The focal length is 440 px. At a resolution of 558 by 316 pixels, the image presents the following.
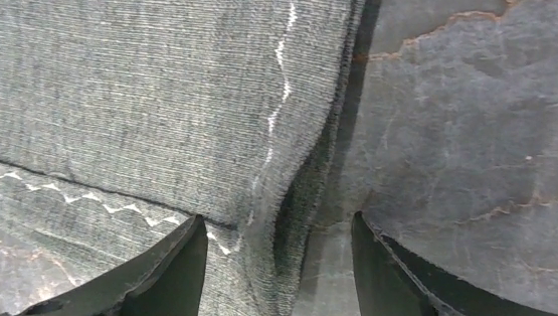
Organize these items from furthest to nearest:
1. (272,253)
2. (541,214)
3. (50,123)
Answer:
(50,123) > (272,253) > (541,214)

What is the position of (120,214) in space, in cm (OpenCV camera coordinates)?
(-6.6, 2.4, 18.1)

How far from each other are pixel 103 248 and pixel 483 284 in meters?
0.153

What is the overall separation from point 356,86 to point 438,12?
1.26 inches

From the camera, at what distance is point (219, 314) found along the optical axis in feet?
0.566

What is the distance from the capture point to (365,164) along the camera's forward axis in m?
0.146

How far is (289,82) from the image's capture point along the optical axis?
0.143 metres

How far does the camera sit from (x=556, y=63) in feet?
0.394

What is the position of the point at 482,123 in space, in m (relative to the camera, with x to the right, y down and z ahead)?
(0.061, -0.010, 0.130)

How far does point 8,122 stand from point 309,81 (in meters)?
0.144

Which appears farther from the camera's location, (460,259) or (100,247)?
(100,247)

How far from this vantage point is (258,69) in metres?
0.147

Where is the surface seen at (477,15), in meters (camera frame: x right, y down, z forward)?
(0.057, -0.041, 0.125)

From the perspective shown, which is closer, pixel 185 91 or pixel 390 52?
pixel 390 52

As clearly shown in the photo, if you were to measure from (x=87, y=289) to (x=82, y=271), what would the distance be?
0.449 feet

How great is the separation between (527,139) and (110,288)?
0.388ft

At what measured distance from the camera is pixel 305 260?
0.163 m

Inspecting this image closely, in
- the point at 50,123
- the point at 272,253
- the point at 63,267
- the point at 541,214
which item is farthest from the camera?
the point at 63,267

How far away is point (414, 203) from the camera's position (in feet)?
0.468

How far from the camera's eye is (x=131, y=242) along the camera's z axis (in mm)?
183

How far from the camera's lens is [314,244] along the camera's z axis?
160 millimetres

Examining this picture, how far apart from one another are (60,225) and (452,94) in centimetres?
17.1

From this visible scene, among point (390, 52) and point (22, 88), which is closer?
point (390, 52)
